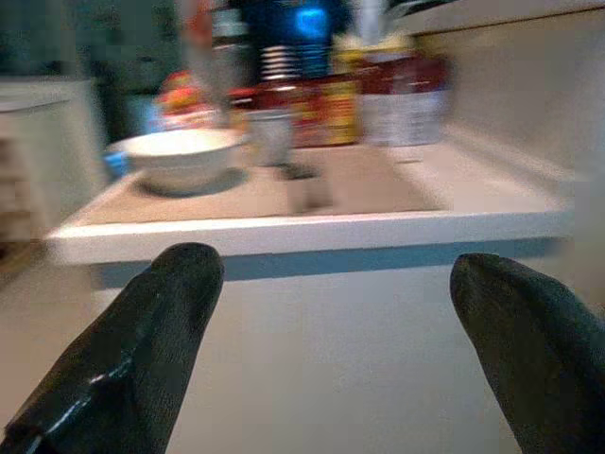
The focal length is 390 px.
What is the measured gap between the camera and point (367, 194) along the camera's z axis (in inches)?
18.46

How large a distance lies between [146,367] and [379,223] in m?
0.353

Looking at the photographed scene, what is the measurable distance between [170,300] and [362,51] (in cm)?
73.0

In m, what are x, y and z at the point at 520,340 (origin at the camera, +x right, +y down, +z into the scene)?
(0.041, 0.022, 0.074)

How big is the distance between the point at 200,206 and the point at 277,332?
0.170 meters

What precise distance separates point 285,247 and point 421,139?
0.413 metres

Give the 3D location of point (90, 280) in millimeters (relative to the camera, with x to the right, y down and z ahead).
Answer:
(-228, 57, 407)

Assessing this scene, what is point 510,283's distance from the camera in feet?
0.259

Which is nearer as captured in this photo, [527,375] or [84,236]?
[527,375]

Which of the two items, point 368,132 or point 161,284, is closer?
point 161,284

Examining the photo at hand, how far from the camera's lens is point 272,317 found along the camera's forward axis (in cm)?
44.0

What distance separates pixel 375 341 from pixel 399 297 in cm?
6.8

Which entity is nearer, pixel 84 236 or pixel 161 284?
pixel 161 284

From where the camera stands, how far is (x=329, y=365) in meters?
0.483

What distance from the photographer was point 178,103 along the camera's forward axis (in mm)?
649

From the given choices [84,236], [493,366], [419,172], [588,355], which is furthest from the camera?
[419,172]

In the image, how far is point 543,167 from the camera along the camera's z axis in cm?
44.4

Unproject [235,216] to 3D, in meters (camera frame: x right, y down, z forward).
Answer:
(-0.074, -0.011, 0.411)

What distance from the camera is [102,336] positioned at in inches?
2.45

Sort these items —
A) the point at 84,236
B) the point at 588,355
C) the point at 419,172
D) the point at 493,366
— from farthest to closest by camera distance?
the point at 419,172 → the point at 84,236 → the point at 493,366 → the point at 588,355

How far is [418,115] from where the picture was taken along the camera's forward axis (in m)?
0.678

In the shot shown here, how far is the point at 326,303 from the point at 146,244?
0.669 ft

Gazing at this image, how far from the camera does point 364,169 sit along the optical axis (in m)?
0.559
